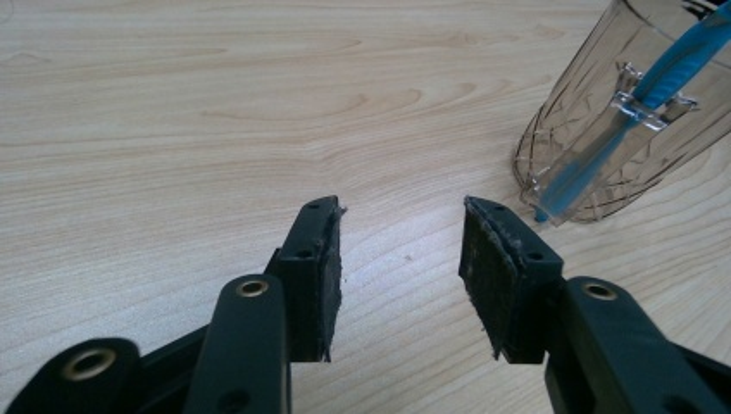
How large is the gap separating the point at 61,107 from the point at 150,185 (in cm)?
6.8

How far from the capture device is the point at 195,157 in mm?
185

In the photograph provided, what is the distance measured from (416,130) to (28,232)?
195 mm

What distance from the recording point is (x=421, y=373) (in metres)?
0.147

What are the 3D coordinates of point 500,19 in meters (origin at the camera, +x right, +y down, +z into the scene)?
(0.131, -0.182, 0.360)

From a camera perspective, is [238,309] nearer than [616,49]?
Yes

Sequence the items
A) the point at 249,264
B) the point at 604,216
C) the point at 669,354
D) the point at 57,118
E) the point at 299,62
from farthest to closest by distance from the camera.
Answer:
the point at 299,62, the point at 604,216, the point at 57,118, the point at 249,264, the point at 669,354

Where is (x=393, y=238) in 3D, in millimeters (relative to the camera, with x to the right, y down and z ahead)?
(14, 15, 183)

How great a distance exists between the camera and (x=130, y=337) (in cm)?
13.2

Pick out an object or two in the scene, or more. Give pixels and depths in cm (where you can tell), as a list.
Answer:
- blue toothbrush (604, 144): 14.8 cm
- glass cup (621, 121)

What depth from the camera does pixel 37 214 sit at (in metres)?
0.151

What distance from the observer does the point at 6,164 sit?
0.526 ft

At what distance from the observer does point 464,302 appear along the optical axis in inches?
6.70

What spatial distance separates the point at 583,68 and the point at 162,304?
0.210 metres

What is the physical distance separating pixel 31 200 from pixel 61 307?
0.172 ft

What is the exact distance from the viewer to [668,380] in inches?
1.95

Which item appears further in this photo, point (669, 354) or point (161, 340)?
point (161, 340)

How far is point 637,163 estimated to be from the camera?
0.173m
